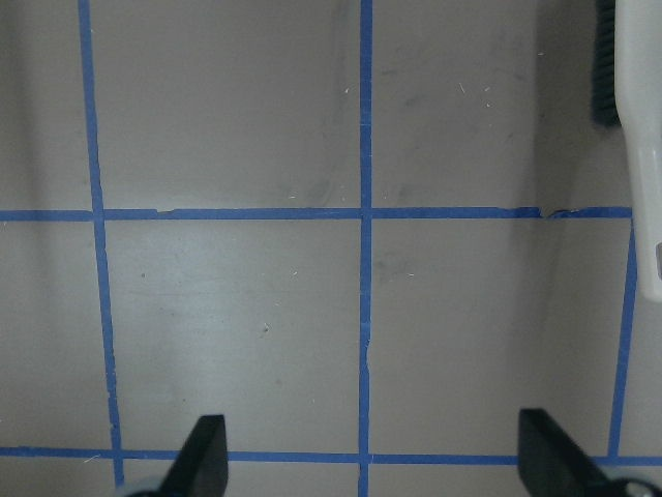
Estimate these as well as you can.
Tell me the sideways offset of the brush handle @ (637, 72) relative to the end effector. In centimetres, please. No need to be exact. -> right: 21
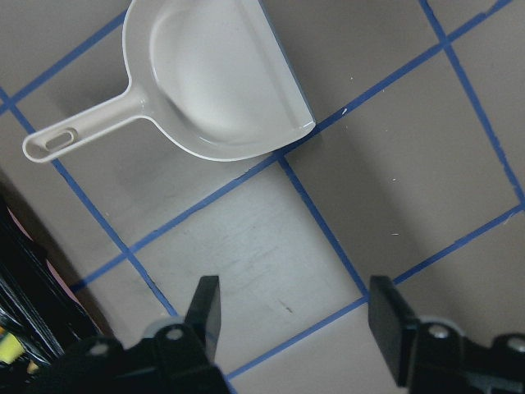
Tell me the sideways offset of the dustpan handle relative to the end effector. In centimetres, please. No need to be exact. -> left: 22
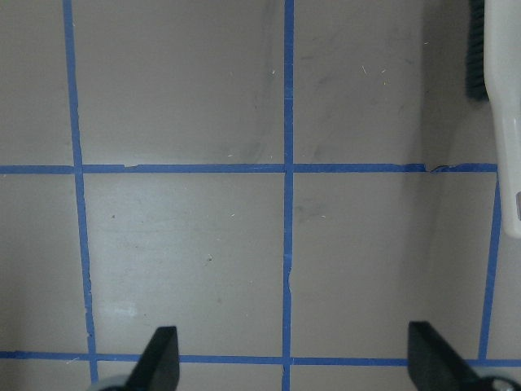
Tell me the sideways offset of the brush handle @ (501, 46) relative to the end effector. In centimetres, please. No need to be exact. -> right: 21
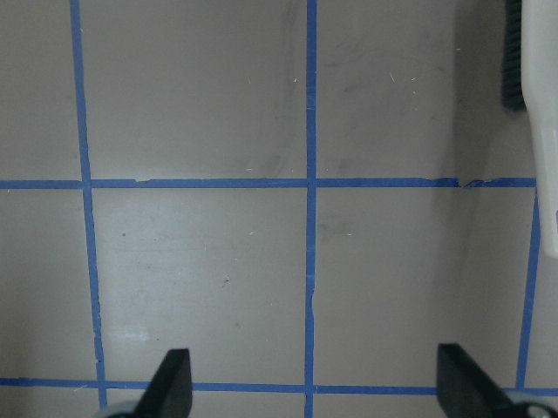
Tell me the sideways offset of the brush handle relative to the end effector. In centimetres, please. No need to be exact. -> right: 21
